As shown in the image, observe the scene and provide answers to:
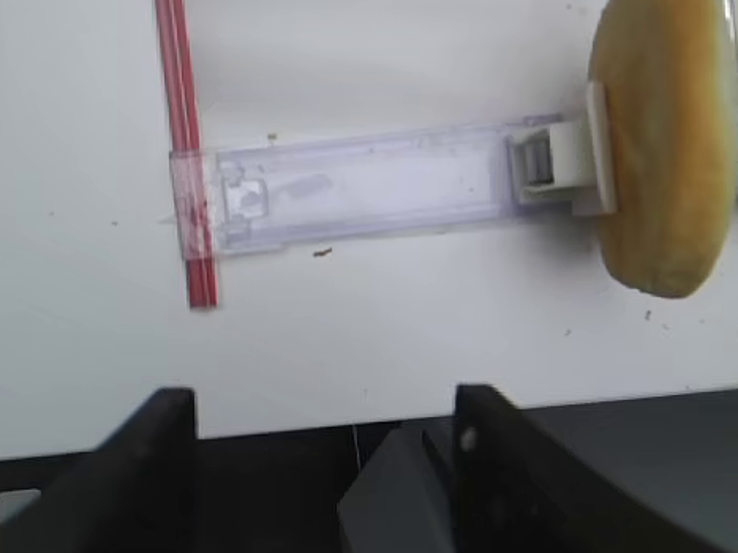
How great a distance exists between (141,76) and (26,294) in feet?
0.292

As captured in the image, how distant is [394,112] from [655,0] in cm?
10.0

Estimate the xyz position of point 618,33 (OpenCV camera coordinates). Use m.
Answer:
(0.070, -0.069, 0.224)

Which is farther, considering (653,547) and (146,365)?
(146,365)

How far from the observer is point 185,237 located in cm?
27.6

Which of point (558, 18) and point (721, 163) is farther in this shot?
point (558, 18)

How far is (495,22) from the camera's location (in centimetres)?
28.0

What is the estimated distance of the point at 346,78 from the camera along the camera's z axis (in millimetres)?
277

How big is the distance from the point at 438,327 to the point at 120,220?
0.122m

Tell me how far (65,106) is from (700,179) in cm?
20.8

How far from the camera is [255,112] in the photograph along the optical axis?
0.906ft

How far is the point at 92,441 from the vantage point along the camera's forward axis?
279 mm

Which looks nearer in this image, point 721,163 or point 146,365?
point 721,163

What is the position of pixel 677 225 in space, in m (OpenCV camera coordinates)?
(0.075, -0.013, 0.195)

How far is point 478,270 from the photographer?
0.935ft

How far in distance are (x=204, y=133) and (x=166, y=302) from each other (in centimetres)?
6.3

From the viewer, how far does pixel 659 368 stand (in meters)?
0.292

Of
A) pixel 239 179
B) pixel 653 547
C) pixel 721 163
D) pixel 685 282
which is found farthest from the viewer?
pixel 239 179

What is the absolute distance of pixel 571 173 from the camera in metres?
0.239

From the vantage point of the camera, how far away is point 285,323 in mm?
281

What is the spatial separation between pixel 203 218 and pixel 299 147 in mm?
43

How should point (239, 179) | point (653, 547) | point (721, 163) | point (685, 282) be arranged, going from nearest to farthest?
point (653, 547), point (721, 163), point (685, 282), point (239, 179)

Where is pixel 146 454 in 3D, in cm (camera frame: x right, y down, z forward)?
(-2.7, 2.1, 9.2)
